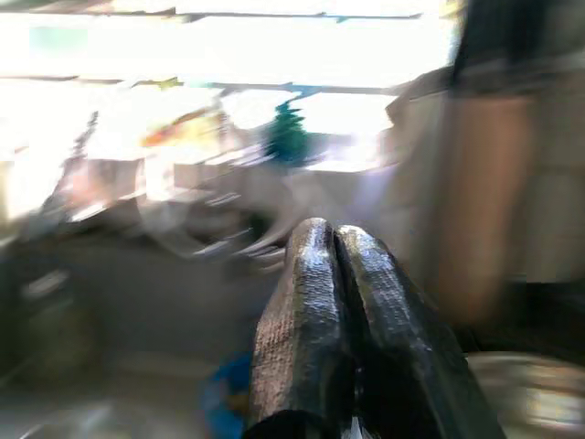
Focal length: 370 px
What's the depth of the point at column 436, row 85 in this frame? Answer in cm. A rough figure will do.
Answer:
36 cm
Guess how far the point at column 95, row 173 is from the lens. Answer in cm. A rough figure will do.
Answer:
63 cm
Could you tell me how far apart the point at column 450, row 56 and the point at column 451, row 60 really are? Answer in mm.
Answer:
6 mm
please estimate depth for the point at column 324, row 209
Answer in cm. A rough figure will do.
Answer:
56 cm
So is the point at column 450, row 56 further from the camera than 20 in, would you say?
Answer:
no
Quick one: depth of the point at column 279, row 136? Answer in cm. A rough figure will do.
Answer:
48 cm
